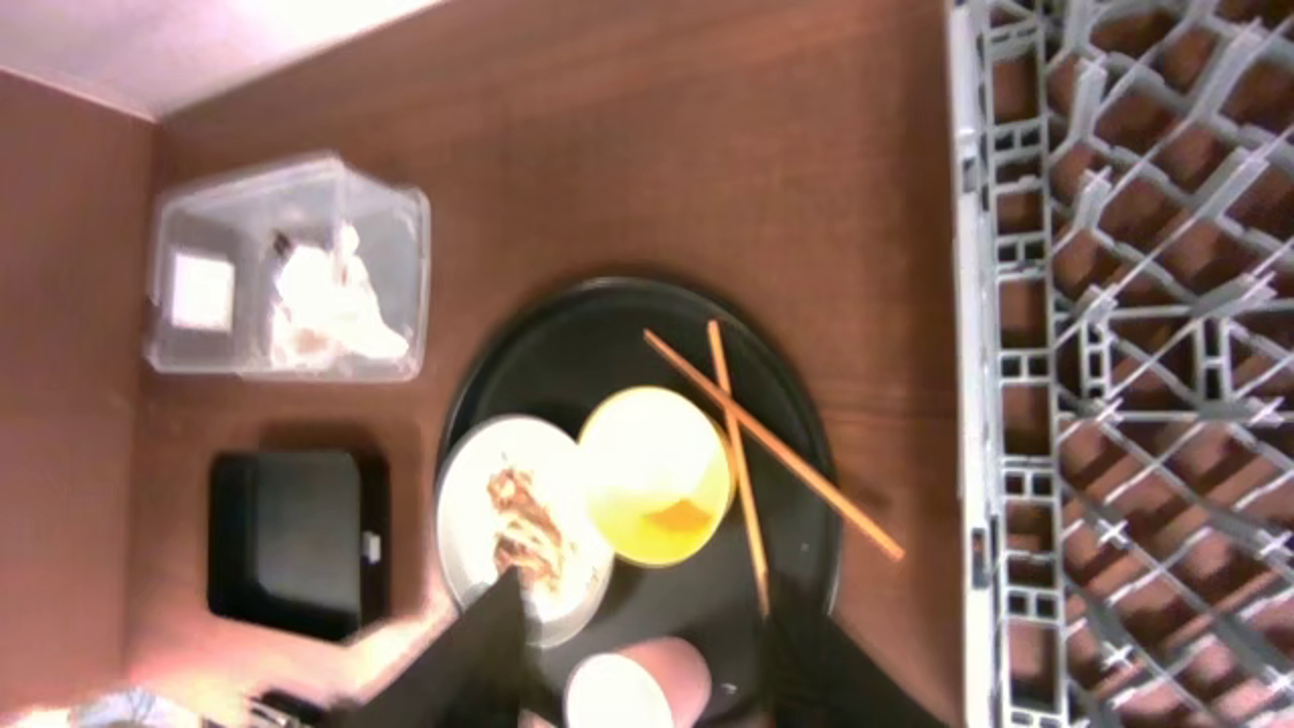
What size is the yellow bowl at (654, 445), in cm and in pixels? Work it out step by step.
Real size ≈ 12.5 cm
Edge pixels: (646, 388), (669, 562)
Size in pixels = √((669 − 646)² + (562 − 388)²) = 176 px
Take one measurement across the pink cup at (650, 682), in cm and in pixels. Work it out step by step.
Real size ≈ 10.1 cm
Edge pixels: (569, 682), (710, 682)
Size in pixels = 710 − 569 = 141 px
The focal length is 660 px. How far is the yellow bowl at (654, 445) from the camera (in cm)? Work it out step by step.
Depth = focal length × real size ÷ size in pixels = 660 × 12.5 ÷ 176 = 46.9 cm
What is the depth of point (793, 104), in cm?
47.4
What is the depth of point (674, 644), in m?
0.47
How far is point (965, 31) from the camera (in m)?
0.33
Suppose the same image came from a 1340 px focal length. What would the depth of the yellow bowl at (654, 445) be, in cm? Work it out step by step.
Depth = focal length × real size ÷ size in pixels = 1340 × 12.5 ÷ 176 = 95.2 cm
